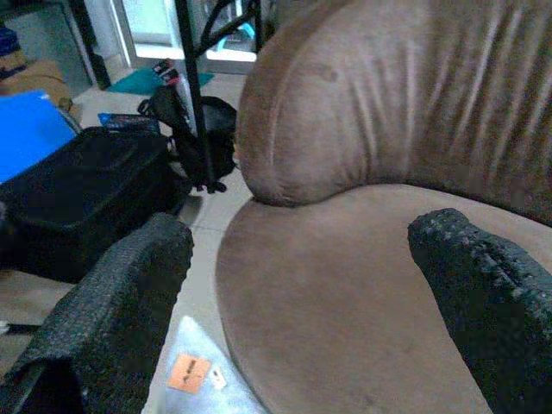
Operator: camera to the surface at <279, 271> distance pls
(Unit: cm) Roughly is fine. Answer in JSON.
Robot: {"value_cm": 53}
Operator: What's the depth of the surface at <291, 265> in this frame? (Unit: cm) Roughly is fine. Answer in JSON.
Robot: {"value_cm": 53}
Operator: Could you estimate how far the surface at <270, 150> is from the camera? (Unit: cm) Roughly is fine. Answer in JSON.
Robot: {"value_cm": 58}
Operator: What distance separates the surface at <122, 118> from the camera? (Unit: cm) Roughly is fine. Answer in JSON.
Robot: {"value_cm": 123}
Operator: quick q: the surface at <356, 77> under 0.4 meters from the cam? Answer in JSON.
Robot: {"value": false}
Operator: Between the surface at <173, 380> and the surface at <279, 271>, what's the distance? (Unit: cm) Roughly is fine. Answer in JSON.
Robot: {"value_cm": 20}
